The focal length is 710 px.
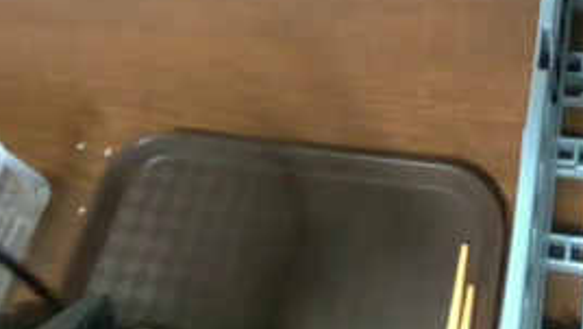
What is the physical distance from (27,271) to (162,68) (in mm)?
183

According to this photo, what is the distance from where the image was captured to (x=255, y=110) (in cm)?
55.5

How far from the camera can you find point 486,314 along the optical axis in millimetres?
432

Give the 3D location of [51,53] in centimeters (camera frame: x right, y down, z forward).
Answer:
(-20.7, -9.9, 64.5)

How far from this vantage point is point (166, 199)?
54.4cm

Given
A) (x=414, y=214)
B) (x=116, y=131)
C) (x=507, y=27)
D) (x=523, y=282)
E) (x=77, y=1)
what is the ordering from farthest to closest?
(x=77, y=1), (x=116, y=131), (x=507, y=27), (x=414, y=214), (x=523, y=282)

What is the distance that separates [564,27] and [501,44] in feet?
0.168

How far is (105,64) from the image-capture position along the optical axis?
621mm

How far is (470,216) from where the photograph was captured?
1.517ft

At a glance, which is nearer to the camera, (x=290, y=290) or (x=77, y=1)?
(x=290, y=290)

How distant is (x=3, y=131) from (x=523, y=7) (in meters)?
0.437

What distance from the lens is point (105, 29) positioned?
638 millimetres

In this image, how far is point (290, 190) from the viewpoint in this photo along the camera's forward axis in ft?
1.686

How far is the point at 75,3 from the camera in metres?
0.664

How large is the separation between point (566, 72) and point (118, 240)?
0.342m

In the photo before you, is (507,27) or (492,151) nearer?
(492,151)

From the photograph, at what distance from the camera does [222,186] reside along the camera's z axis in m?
0.533

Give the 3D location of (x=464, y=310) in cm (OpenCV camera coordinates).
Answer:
(10.8, 9.0, 43.9)

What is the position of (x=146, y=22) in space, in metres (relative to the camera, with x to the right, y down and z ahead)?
(-0.123, -0.124, 0.627)

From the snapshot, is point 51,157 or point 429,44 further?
point 51,157

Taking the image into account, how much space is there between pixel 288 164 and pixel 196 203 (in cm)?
7.2

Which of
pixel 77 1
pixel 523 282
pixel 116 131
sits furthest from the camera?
pixel 77 1

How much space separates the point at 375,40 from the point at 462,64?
7.4 centimetres
